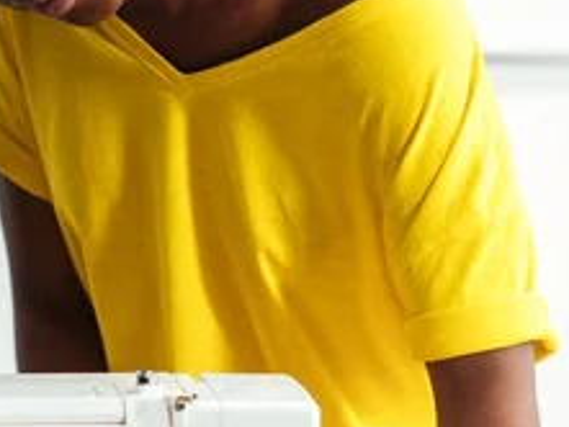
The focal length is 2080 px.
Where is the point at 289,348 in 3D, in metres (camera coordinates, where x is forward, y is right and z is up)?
(1.52, 0.00, -0.10)

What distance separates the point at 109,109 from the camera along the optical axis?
5.01 feet

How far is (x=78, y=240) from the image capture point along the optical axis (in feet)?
5.30

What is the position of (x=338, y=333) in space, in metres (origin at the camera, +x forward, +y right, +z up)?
(1.52, 0.04, -0.09)

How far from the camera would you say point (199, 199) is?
1.52 meters

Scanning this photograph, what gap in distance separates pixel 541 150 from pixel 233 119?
89 centimetres

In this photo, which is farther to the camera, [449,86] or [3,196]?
[3,196]

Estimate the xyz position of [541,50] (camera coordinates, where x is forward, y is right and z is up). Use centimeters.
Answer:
(230, 28, 18)

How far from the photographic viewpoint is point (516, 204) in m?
1.40

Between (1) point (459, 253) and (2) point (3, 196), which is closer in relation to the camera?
(1) point (459, 253)

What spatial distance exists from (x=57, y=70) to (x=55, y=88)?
0.01 m

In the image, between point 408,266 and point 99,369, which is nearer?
point 408,266

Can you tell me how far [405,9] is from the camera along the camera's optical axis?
142 centimetres

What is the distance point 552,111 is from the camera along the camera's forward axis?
91.1 inches

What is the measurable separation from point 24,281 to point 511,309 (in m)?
0.48

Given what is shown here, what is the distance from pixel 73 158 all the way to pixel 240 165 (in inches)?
5.7

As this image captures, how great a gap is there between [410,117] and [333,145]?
0.08 metres

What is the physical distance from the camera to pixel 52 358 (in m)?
1.68

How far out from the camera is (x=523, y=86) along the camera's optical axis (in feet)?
7.57

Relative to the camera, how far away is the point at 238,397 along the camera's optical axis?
124 cm

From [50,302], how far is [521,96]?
2.62ft
